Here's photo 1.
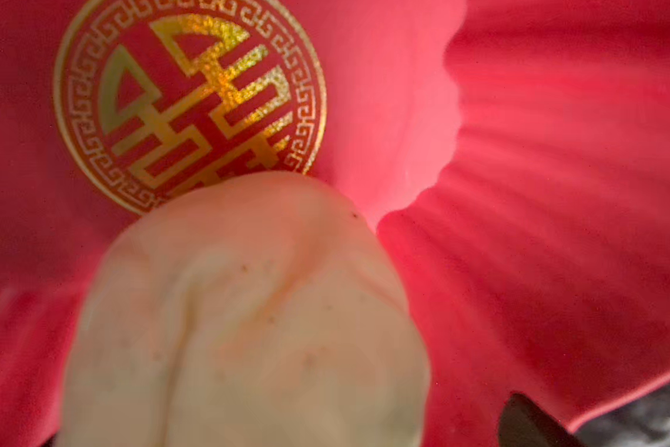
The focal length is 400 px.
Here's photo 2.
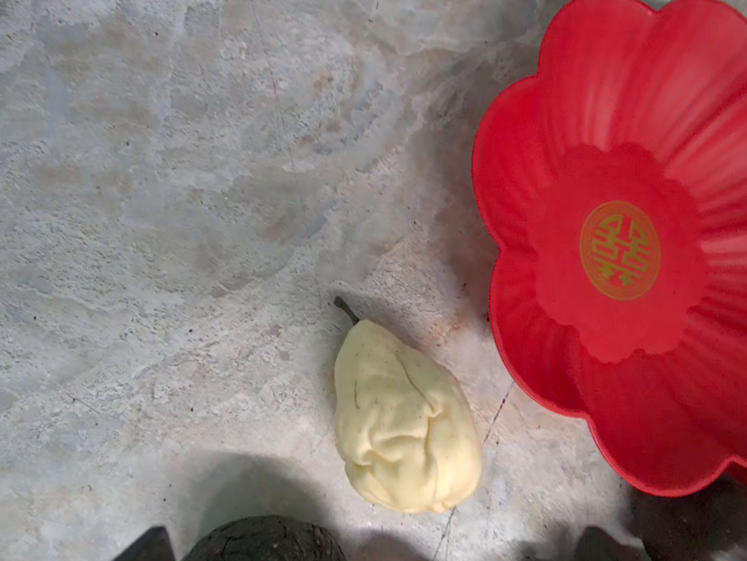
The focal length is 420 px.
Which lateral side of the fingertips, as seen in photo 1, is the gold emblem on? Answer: left
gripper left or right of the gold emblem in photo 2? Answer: left
